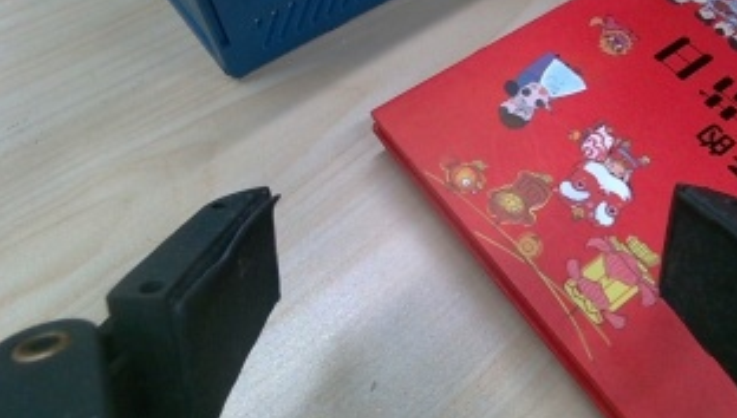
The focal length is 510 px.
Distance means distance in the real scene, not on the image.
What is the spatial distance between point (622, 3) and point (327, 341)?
142 millimetres

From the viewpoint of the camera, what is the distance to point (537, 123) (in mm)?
142

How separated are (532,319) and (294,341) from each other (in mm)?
63

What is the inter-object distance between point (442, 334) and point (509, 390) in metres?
0.022

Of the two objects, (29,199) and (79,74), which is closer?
(29,199)

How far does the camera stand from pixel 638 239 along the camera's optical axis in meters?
0.125

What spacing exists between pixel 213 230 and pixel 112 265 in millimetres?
91

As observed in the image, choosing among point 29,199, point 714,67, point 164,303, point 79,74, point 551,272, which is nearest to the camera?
point 164,303

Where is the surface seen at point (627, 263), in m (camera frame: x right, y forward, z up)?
(0.064, 0.122, -0.014)

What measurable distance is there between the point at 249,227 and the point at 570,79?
10.9cm

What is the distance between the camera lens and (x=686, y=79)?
0.471 ft

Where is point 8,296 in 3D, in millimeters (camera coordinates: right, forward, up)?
(-99, 154, -24)

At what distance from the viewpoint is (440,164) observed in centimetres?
14.0

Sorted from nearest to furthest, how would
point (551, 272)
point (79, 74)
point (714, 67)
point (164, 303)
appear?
point (164, 303) → point (551, 272) → point (714, 67) → point (79, 74)

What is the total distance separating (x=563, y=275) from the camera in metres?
0.123

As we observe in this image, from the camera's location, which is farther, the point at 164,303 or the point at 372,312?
the point at 372,312

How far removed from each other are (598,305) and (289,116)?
0.113 m

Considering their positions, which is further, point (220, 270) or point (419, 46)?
point (419, 46)

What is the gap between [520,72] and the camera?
0.151 meters

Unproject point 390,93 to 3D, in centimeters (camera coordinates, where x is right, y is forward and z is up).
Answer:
(0.8, 17.7, 4.0)

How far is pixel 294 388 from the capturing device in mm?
136

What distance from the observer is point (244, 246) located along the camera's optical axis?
0.277ft

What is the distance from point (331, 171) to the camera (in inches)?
6.48
